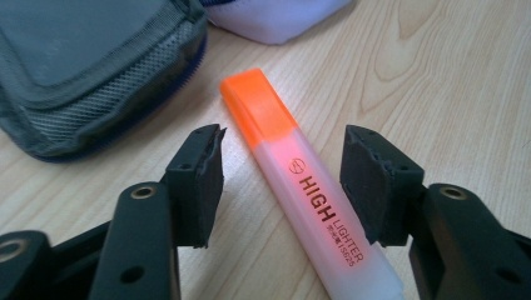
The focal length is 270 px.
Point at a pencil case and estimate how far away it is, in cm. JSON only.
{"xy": [100, 56], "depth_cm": 12.1}
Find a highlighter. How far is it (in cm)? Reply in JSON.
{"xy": [355, 270], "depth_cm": 9.7}
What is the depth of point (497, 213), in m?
0.127
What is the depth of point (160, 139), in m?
0.131
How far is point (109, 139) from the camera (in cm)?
11.9
